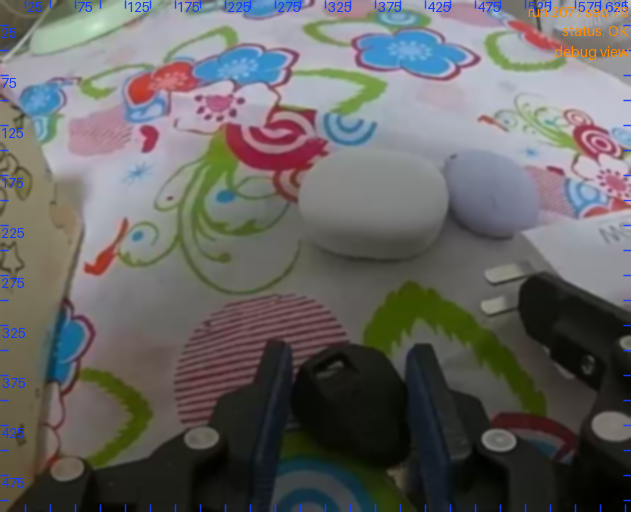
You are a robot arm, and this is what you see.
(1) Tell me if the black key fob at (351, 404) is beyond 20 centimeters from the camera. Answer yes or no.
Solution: no
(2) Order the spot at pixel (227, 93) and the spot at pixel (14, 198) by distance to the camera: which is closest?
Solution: the spot at pixel (14, 198)
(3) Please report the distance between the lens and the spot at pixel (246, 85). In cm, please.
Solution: roughly 25.7 centimeters
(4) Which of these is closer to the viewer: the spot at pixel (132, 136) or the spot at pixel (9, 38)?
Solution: the spot at pixel (132, 136)
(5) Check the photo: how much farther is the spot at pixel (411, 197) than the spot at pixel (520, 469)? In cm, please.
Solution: roughly 9.2 centimeters
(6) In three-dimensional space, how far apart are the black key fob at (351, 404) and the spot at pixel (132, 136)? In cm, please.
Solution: roughly 19.5 centimeters
